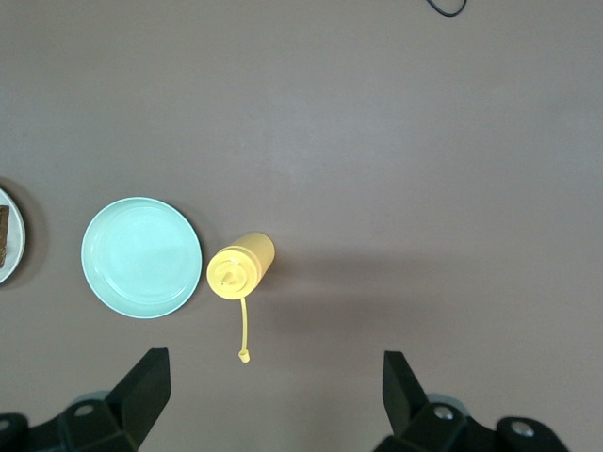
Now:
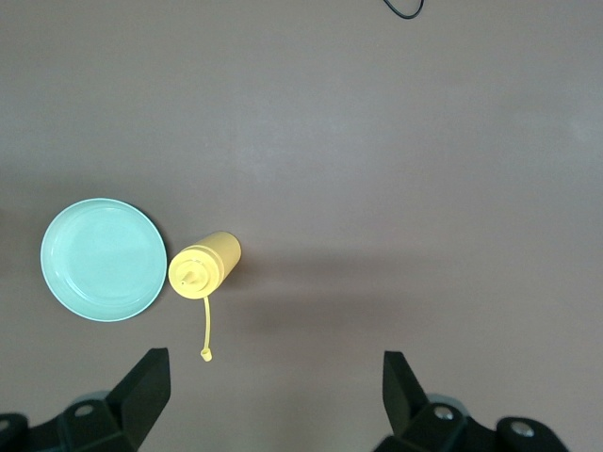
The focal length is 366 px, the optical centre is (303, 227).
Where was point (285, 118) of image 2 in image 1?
[321, 118]
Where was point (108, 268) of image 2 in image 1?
[145, 266]
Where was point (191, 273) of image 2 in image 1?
[230, 274]
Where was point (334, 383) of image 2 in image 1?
[366, 388]
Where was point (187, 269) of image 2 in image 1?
[226, 270]
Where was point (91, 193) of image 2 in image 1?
[130, 192]
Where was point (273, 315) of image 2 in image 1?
[306, 318]
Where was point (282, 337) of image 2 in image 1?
[314, 340]
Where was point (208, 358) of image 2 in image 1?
[246, 359]
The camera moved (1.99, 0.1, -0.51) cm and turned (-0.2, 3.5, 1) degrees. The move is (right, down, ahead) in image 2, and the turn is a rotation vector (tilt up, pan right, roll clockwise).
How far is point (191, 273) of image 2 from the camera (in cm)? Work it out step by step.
In image 1: (230, 274)
Lens distortion: small
With the camera's turn undone = (230, 274) rotated by (0.2, -3.5, -1) degrees = (207, 275)
Disparity in x = 207 - 191 = 16 px
Pixels from centre = 207 - 303 = -96 px
Depth = (focal length * move right - pixels from centre * move ahead) / disparity = (366 * 1.99 - (-96) * (-0.51)) / 16 = (728.34 - 48.96) / 16 = 679.38 / 16 = 42.5 cm
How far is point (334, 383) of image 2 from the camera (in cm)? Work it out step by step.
In image 1: (366, 388)
Lens distortion: small
With the camera's turn undone = (366, 388) rotated by (0.2, -3.5, -1) degrees = (346, 384)
Disparity in x = 346 - 334 = 12 px
Pixels from centre = 346 - 303 = 43 px
Depth = (focal length * move right - pixels from centre * move ahead) / disparity = (366 * 1.99 - 43 * (-0.51)) / 12 = (728.34 - (-21.93)) / 12 = 750.27 / 12 = 62.5 cm
